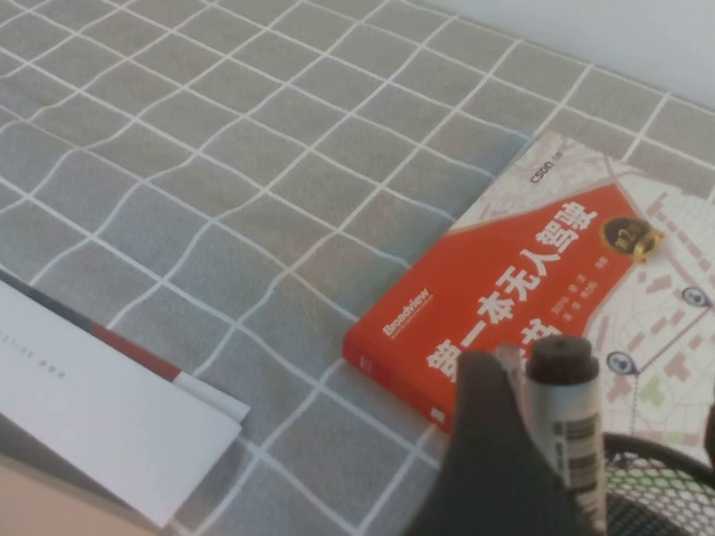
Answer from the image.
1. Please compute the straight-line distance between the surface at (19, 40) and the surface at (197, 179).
Approx. 185 mm
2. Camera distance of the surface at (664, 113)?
Approx. 407 mm
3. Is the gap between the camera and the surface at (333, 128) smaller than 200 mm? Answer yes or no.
No
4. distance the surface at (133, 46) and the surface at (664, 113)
Approx. 333 mm
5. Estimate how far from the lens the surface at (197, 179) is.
Approx. 365 mm
